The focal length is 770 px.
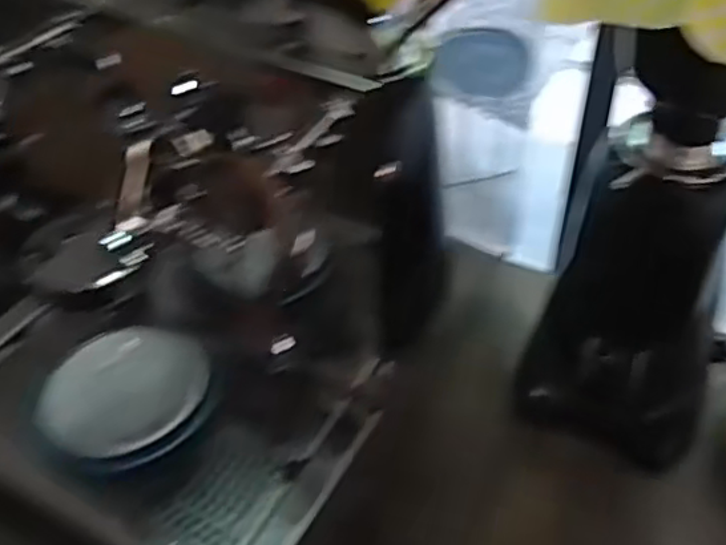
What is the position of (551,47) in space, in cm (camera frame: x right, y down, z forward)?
(36.4, -43.5, 142.4)

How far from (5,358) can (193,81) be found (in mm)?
383

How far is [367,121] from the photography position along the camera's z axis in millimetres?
811

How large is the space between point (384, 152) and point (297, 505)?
0.368 meters

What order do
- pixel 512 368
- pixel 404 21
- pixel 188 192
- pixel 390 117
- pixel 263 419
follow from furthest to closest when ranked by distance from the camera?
pixel 512 368 → pixel 390 117 → pixel 263 419 → pixel 188 192 → pixel 404 21

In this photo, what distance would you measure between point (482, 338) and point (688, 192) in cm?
36.0

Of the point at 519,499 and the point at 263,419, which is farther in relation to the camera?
the point at 519,499

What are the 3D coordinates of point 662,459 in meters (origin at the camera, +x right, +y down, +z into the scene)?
(0.339, 0.209, 0.873)

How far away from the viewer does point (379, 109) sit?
0.821 metres

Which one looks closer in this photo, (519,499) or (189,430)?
(189,430)

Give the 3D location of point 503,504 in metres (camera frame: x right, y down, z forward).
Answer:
(0.159, 0.254, 0.890)

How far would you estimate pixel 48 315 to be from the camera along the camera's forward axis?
0.900 metres

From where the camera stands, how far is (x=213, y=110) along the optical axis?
26.76 inches

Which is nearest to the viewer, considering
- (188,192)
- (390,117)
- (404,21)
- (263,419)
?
(404,21)

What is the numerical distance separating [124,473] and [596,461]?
0.493m

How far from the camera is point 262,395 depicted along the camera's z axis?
744 mm

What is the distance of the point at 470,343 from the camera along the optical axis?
1.023 meters

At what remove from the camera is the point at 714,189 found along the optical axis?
29.17 inches

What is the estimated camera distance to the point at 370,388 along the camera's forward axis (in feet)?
2.503

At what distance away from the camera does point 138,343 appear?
77.8cm

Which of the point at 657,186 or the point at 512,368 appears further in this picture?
the point at 512,368

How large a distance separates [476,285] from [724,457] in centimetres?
37.7

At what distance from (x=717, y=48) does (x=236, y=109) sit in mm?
404
